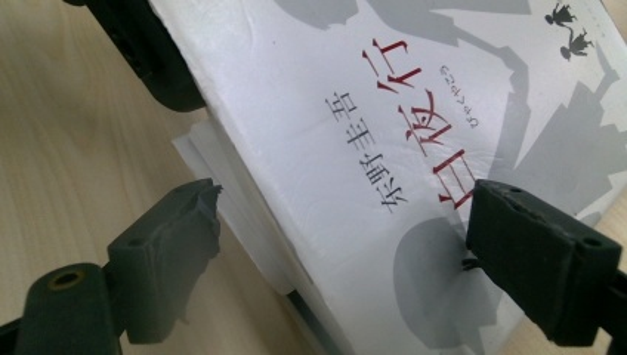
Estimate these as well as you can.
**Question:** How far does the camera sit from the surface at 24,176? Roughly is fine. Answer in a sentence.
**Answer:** The surface at 24,176 appears at a camera distance of 15 centimeters.

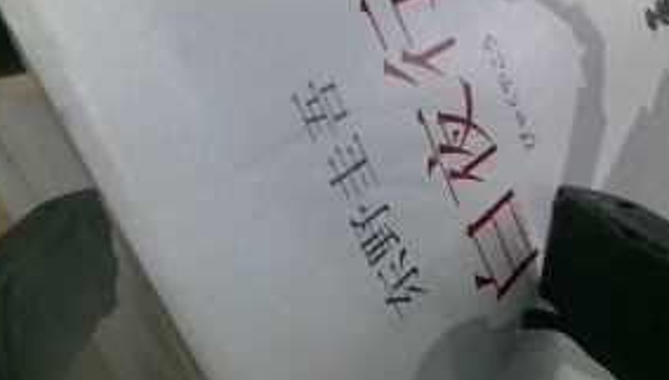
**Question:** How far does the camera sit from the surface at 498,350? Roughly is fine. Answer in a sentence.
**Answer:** The surface at 498,350 appears at a camera distance of 9 centimeters.

